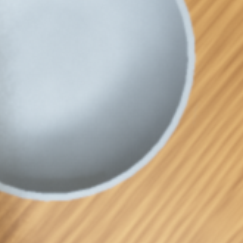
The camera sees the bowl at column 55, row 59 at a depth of 0.23m.
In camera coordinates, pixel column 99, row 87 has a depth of 0.24m.
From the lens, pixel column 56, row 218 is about 0.25m away.
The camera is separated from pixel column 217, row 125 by 0.27m.
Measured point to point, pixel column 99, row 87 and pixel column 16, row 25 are 0.05m apart.
